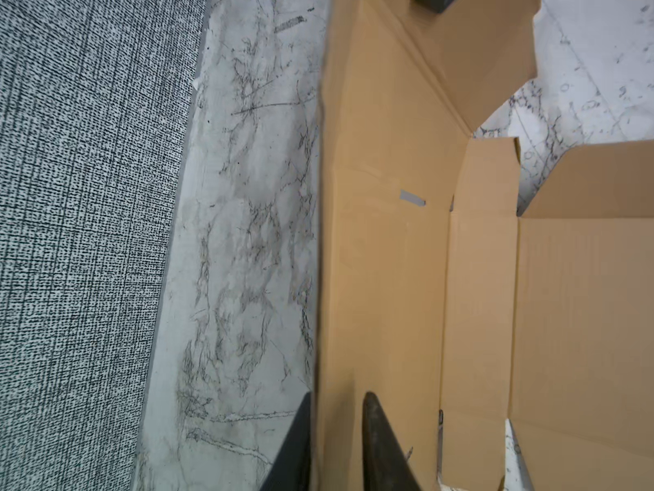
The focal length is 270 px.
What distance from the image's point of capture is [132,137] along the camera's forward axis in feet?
1.247

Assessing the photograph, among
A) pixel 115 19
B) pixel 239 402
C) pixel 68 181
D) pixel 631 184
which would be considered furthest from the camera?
pixel 115 19

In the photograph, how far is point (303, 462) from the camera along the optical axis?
0.064 metres

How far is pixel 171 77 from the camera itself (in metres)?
0.415

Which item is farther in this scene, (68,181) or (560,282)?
(68,181)

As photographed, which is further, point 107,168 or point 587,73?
point 107,168

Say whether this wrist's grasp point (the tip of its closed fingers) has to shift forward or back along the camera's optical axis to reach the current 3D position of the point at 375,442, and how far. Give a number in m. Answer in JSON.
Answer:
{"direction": "back", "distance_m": 0.023}

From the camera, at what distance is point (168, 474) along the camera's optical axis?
1.137 feet

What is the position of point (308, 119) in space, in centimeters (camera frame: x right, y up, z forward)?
(-1.9, 13.2, 31.3)

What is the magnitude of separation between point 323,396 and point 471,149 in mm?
202

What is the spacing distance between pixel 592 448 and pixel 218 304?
35.9cm

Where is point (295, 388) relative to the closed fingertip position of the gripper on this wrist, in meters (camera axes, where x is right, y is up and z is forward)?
(-0.035, -0.085, 0.189)

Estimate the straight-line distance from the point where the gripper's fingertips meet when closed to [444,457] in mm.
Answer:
178

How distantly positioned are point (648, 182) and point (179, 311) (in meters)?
0.462

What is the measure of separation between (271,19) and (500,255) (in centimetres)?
37.4

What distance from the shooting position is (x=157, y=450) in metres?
0.361

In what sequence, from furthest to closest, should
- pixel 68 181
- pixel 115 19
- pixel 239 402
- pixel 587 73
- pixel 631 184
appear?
1. pixel 115 19
2. pixel 68 181
3. pixel 239 402
4. pixel 587 73
5. pixel 631 184

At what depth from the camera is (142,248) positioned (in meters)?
0.400

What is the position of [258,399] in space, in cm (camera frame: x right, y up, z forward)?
(-7.5, -15.8, 30.1)

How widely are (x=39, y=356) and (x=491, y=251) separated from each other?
1.568 feet

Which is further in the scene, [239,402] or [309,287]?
[239,402]

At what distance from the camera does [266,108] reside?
34.3 centimetres

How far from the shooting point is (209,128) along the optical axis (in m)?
0.385

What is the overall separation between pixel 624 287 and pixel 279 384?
29.5 cm

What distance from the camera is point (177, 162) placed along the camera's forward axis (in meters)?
0.429

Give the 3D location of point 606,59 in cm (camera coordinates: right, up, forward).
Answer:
(20.9, 13.0, 20.0)

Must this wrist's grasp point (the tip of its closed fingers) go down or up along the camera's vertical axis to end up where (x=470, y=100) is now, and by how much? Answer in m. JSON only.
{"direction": "up", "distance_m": 0.145}
